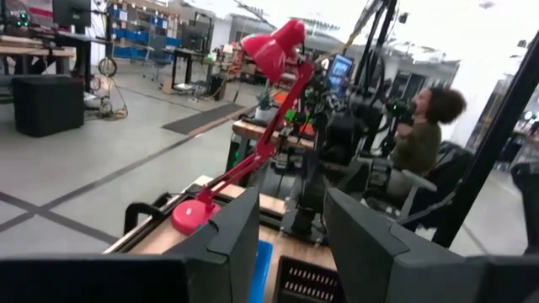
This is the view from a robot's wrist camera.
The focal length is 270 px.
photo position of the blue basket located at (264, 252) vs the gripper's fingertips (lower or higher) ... lower
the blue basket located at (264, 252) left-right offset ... left by 2.0 cm
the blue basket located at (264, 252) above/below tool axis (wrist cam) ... down by 22.3 cm
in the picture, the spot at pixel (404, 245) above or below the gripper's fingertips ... below
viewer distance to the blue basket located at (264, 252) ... 40.9 cm
